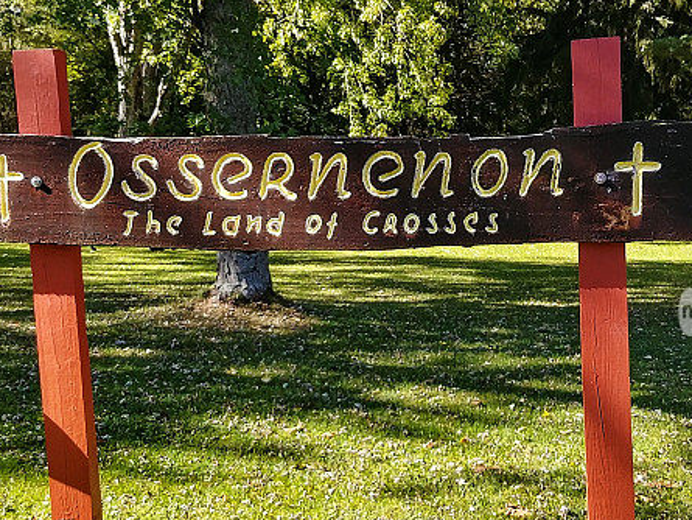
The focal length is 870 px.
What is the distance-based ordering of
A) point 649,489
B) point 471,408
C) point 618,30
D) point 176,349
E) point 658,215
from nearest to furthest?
1. point 658,215
2. point 649,489
3. point 471,408
4. point 176,349
5. point 618,30

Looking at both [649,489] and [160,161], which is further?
[649,489]

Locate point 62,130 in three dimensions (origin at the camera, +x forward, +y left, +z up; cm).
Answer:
(472, 148, 68)

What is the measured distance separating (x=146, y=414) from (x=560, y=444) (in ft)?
12.7

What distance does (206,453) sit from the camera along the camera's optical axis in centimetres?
727

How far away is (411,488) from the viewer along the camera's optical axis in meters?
6.42

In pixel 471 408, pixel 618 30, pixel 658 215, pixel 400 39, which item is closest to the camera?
pixel 658 215

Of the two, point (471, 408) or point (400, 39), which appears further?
point (400, 39)

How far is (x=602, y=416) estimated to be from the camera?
421 centimetres

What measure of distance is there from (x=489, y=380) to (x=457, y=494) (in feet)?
11.1

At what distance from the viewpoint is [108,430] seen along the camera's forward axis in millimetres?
7868

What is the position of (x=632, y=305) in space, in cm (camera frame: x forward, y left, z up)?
(1490, -502, -80)

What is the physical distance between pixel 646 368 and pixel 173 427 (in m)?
5.66

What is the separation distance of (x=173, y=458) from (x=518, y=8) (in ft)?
87.2

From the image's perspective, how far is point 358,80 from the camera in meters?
26.7

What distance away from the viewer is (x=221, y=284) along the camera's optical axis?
552 inches

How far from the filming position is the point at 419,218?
4.34m

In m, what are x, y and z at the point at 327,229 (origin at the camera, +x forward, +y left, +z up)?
(4.42, 0.09, 0.15)

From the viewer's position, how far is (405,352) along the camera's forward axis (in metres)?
10.9

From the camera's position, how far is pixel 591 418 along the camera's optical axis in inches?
166

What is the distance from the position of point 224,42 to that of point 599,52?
839cm

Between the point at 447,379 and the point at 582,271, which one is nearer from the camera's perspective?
the point at 582,271

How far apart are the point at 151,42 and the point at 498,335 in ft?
23.5
